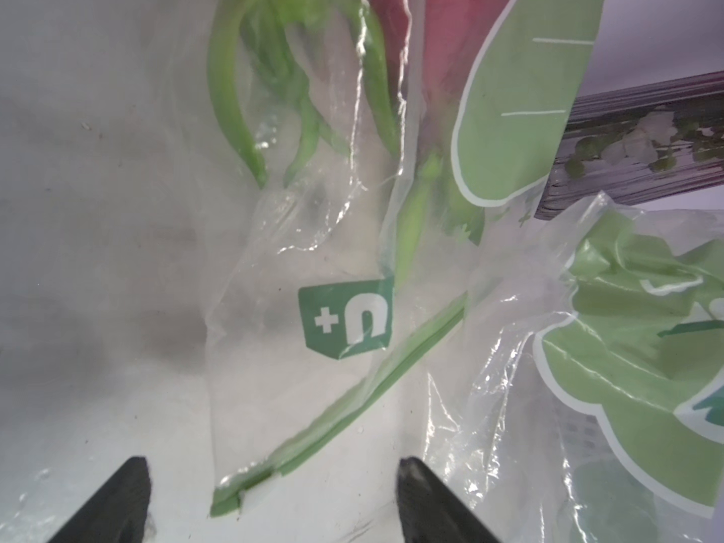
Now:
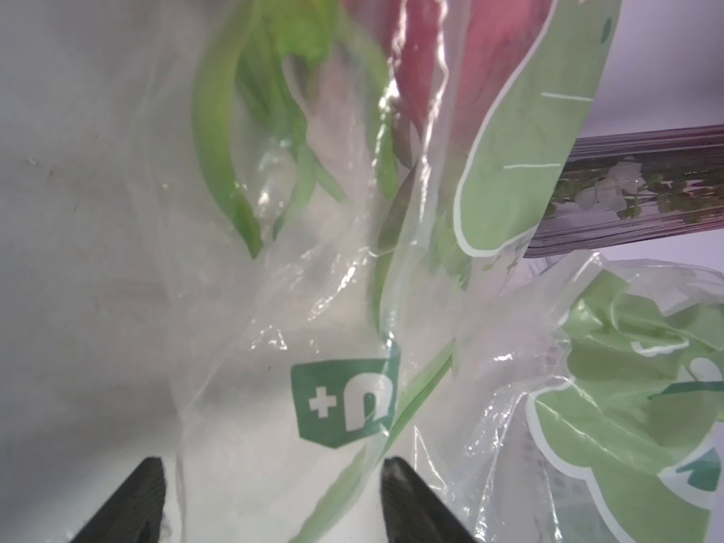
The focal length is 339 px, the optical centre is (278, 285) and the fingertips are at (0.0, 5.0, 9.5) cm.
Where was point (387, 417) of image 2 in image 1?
[385, 335]
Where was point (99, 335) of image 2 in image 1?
[142, 269]
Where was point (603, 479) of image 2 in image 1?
[614, 416]
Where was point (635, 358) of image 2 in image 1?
[646, 298]
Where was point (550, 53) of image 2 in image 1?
out of view
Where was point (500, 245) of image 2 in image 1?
[507, 195]
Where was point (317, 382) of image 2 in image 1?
[321, 303]
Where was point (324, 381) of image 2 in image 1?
[327, 301]
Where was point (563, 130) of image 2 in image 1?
[562, 75]
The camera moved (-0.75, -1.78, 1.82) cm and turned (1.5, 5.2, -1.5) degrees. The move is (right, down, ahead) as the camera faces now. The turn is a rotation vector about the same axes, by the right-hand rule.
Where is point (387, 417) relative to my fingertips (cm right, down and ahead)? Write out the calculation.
Same point in image 1: (385, 335)
Lens distortion: small
With the camera's turn undone = (385, 335) rotated by (-1.5, -5.2, 1.5) degrees = (351, 345)
Disparity in y = 345 - 417 = -72 px
Pixels from centre = 345 - 285 = 60 px
Depth = (focal length · move down - pixels from centre · move ahead) / disparity = (339 · (-1.78) - 60 · 1.82) / (-72) = (-603.42 - 109.2) / (-72) = -712.62 / (-72) = 9.9 cm
Right of the camera ≈ 3.2 cm
Down from the camera ≈ 3.6 cm
Offset = (right, down, depth) - fingertips = (3.2, 3.6, 9.9) - (0.0, 5.0, 9.5) = (3.2, -1.4, 0.4) cm
Between the fingers? maybe
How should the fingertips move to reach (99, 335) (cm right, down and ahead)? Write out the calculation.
Same point in image 1: (142, 269)
Lens distortion: small
With the camera's turn undone = (142, 269) rotated by (-1.5, -5.2, 1.5) degrees = (105, 273)
Disparity in y = 273 - 335 = -62 px
Pixels from centre = 273 - 285 = -12 px
Depth = (focal length · move down - pixels from centre · move ahead) / disparity = (339 · (-1.78) - (-12) · 1.82) / (-62) = (-603.42 - (-21.84)) / (-62) = -581.58 / (-62) = 9.4 cm
Right of the camera = (x - centre x) · depth / focal length = (99 - 278) · 9.4 / 339 = -5.0 cm
Down from the camera = (y - centre y) · depth / focal length = (335 - 285) · 9.4 / 339 = 1.4 cm
Offset = (right, down, depth) - fingertips = (-5.0, 1.4, 9.4) - (0.0, 5.0, 9.5) = (-5.0, -3.6, -0.1) cm
Between the fingers? no
